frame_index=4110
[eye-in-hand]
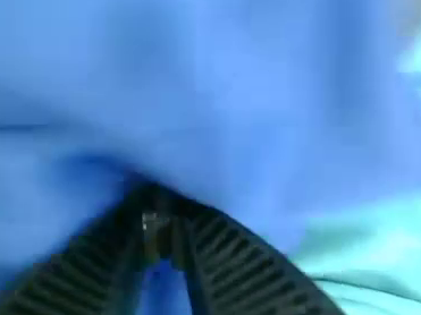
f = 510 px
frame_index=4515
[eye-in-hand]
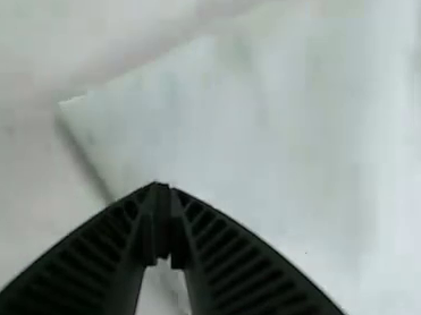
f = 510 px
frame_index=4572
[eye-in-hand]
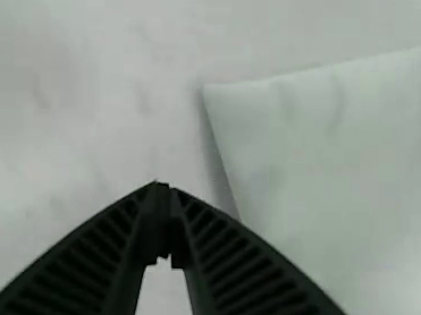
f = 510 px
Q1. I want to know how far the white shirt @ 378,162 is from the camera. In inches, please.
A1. 7 inches

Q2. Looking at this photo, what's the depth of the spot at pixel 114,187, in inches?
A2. 7 inches

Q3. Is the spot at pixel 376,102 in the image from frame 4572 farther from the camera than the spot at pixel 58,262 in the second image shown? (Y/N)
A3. Y

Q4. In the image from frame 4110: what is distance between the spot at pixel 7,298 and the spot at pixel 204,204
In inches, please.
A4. 2 inches

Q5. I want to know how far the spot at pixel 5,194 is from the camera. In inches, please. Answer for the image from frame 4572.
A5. 7 inches

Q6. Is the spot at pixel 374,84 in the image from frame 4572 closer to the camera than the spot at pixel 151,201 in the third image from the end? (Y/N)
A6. N

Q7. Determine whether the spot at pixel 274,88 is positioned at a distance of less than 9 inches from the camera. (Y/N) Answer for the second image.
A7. Y

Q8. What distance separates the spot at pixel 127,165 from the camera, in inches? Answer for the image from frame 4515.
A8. 7 inches

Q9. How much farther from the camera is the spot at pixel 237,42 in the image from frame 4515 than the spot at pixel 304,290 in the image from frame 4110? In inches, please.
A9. 3 inches

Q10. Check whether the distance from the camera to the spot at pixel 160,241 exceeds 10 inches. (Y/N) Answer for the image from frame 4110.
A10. N

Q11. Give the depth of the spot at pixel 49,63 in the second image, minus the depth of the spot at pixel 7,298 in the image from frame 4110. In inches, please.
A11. 3 inches

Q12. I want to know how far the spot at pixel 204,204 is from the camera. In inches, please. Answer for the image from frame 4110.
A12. 5 inches

